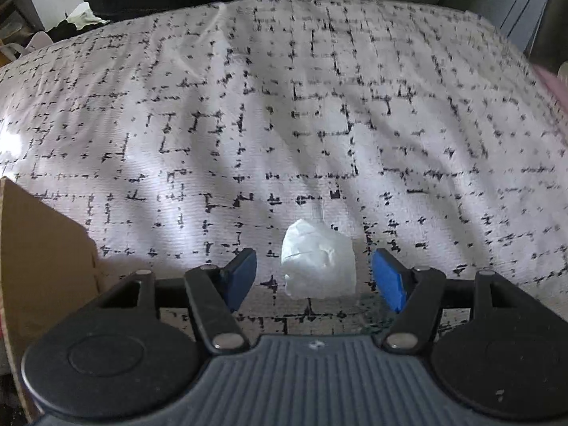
Give your best guess for how wide the crumpled white wad is. In cm, please. 4.3 centimeters
